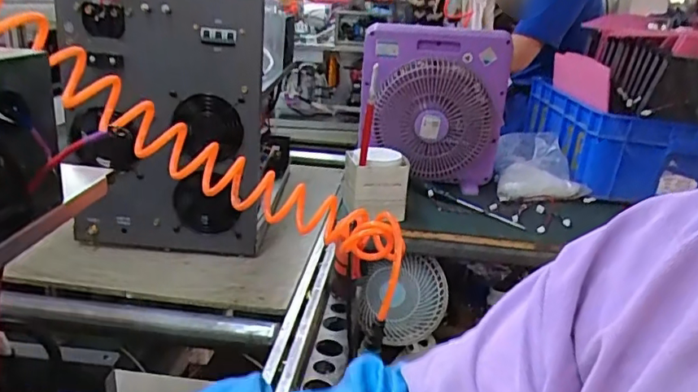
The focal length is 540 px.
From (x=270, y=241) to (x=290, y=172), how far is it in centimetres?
36.3

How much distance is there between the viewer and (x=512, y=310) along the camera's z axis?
0.306 m

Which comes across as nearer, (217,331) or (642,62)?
(217,331)

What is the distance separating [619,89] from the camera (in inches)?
48.16

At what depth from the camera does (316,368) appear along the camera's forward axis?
704 mm

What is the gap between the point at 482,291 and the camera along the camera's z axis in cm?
136.9

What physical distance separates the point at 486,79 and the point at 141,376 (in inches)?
34.39

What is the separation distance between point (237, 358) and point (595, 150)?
877mm

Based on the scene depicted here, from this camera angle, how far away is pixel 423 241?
1004 mm

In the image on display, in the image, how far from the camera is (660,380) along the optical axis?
206 mm

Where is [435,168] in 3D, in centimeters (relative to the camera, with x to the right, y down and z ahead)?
(18.9, -5.9, 118.4)

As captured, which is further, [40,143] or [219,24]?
[219,24]

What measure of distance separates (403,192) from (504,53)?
39.4 cm

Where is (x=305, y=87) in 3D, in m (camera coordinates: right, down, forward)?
(-0.128, -0.320, 1.596)

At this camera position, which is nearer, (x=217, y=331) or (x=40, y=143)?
(x=40, y=143)

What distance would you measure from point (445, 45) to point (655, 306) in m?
0.983

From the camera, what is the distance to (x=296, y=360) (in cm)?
67.4

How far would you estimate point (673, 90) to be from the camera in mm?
1093

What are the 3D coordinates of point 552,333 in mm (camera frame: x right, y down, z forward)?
(95, 64, 254)

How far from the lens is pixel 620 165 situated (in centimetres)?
116.6

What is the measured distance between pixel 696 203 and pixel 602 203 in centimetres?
101.7

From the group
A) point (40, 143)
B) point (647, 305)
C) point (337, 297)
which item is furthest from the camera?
point (337, 297)

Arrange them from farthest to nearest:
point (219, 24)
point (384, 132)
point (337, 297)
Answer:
1. point (384, 132)
2. point (337, 297)
3. point (219, 24)
